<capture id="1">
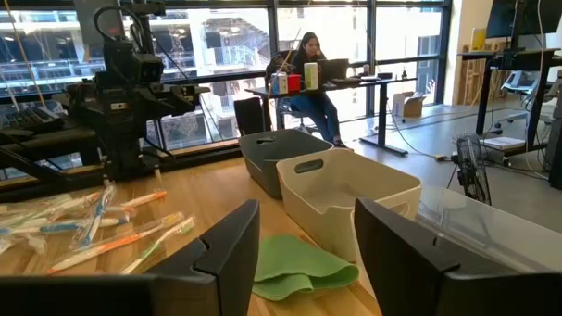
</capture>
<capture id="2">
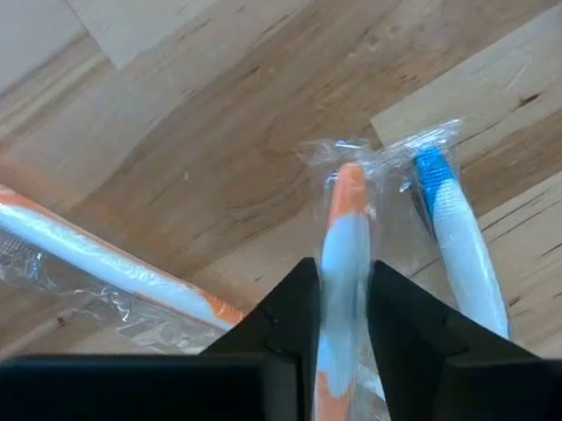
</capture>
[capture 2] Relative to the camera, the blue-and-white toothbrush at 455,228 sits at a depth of ten centimetres.
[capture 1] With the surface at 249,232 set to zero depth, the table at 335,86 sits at two hundred fifty centimetres.
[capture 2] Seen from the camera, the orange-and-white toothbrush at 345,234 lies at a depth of ten centimetres.
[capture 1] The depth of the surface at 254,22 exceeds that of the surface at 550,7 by one hundred eleven centimetres.
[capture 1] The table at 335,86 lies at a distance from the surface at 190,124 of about one hundred ninety-seven centimetres.
